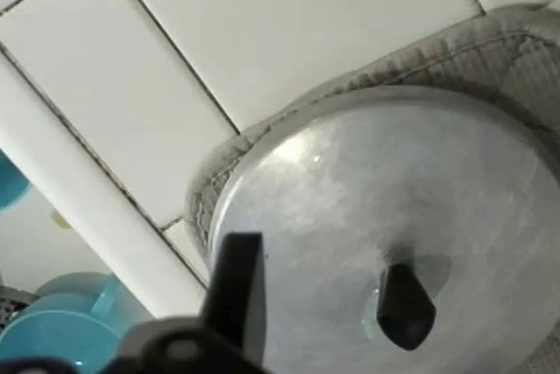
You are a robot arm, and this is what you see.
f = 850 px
Considering only width, is the black knob too wide to pass between fingers opened to 0.05m? Return JSON. Answer: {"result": false}
From the lid at 390,188 to the black knob at 406,305: what is the 3D move in camera-relative left/right, up/down and forward/back? Use meters. Use signs: + is right and up and forward. Return JSON. Answer: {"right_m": 0.005, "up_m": -0.042, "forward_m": -0.014}
